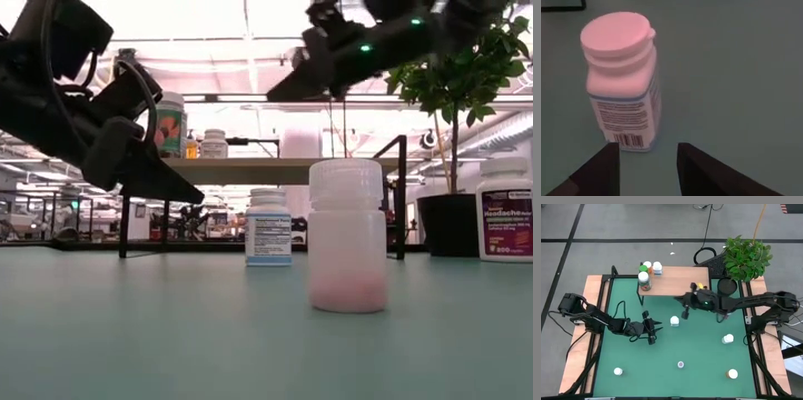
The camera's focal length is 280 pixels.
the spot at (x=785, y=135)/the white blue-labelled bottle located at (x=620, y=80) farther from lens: The spot at (x=785, y=135).
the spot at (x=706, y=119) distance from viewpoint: 20.9 cm.
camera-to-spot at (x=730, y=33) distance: 28.7 cm.
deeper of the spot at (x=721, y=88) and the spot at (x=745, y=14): The spot at (x=745, y=14).
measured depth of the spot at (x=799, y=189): 17.0 cm.
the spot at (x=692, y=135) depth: 20.0 cm.
